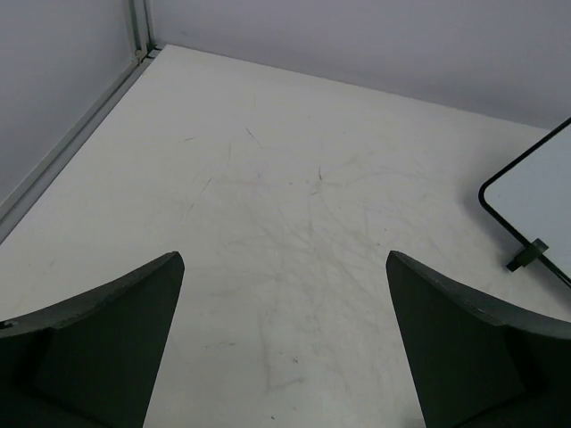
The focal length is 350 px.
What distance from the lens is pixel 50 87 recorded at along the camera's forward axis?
0.37 meters

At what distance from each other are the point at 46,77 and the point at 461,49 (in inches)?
20.92

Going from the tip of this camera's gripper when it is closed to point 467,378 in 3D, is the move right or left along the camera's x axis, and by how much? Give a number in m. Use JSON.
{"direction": "right", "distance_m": 0.046}

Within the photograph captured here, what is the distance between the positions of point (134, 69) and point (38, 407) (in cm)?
54.3

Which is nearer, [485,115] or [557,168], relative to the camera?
[557,168]

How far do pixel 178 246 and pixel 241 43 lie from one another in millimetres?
378

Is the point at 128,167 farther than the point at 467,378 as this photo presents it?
Yes

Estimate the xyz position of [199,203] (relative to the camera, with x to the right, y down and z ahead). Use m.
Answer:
(-0.088, -0.016, 0.350)

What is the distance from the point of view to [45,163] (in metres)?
0.36

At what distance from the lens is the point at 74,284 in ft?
0.91

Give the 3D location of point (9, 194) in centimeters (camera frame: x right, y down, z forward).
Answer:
(-26.1, -2.3, 32.4)

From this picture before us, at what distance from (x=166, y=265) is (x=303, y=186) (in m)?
0.27

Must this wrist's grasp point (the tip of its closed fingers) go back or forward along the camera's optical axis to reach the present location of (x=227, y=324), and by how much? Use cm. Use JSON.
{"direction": "forward", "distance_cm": 12.9}

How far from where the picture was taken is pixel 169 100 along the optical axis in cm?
44.8

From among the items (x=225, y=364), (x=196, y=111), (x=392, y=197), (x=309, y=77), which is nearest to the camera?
(x=225, y=364)

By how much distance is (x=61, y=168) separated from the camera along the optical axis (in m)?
0.36

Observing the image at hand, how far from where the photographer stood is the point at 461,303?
90 millimetres

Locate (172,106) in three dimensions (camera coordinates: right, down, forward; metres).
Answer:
(-0.145, -0.143, 0.441)

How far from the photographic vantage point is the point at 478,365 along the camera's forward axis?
0.262 ft

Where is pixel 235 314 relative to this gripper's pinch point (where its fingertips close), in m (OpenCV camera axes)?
(-0.040, 0.060, 0.135)

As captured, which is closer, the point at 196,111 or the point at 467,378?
the point at 467,378

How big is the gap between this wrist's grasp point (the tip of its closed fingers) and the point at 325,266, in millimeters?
183

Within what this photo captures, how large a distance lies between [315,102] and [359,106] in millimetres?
65

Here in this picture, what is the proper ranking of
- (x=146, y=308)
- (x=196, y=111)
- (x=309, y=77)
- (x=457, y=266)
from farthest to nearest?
(x=309, y=77) > (x=196, y=111) > (x=457, y=266) > (x=146, y=308)

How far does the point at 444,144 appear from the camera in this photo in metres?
0.48

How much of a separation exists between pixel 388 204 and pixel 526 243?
0.14 metres

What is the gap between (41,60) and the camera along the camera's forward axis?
1.157ft
